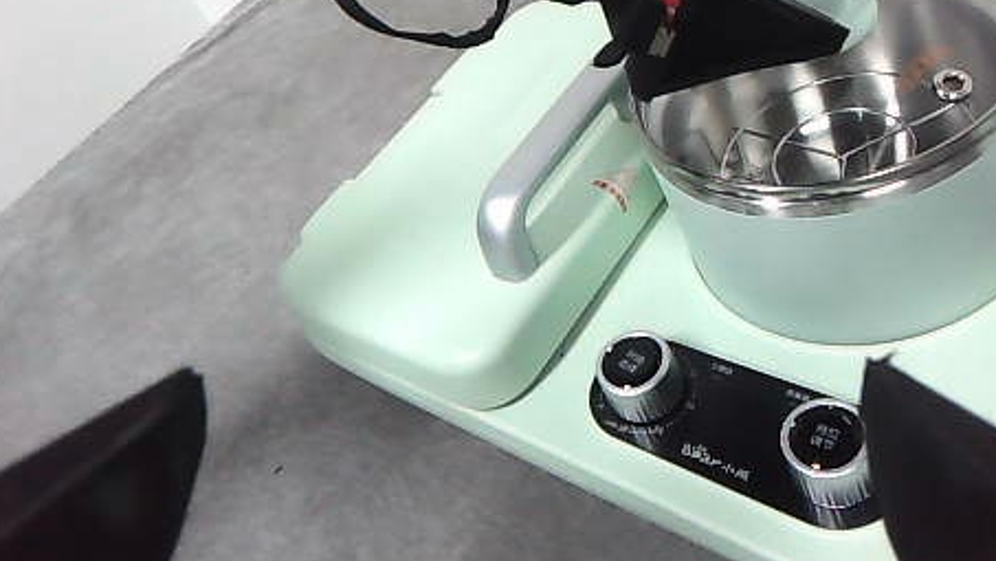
How big is the sideways gap from the hand to the lid near [977, 58], and which way (centimetres)? No need to be exact. Say it as you would aloud.
Answer:
seventeen centimetres right
What's the distance to the lid near [977, 58] from the camera position (centimetres)? No need to be exact. Say it as you would aloud.
Answer:
thirty-eight centimetres
